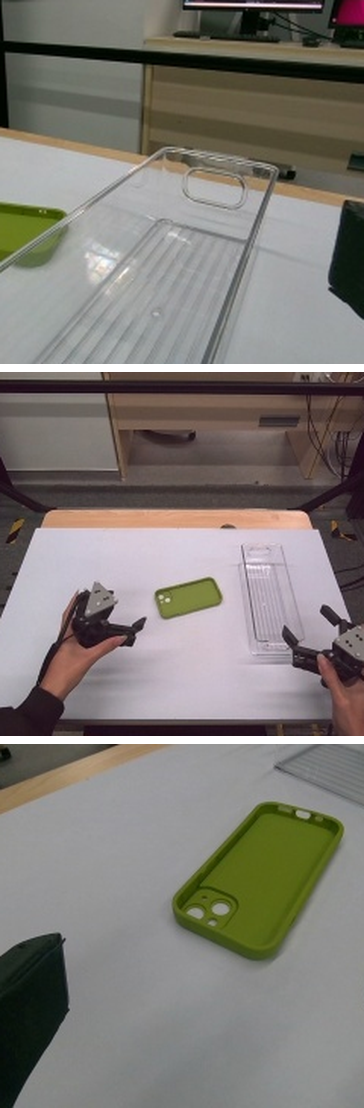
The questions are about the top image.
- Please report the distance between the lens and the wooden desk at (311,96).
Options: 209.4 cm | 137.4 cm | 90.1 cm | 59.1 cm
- 137.4 cm
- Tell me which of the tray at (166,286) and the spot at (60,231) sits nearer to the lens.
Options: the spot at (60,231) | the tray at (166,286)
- the spot at (60,231)
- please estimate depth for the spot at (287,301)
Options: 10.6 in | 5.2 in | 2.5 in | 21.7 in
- 10.6 in
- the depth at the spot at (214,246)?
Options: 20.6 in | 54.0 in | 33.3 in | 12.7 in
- 12.7 in
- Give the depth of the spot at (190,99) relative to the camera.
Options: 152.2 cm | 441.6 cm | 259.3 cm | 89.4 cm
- 152.2 cm
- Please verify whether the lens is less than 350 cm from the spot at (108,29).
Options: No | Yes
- Yes
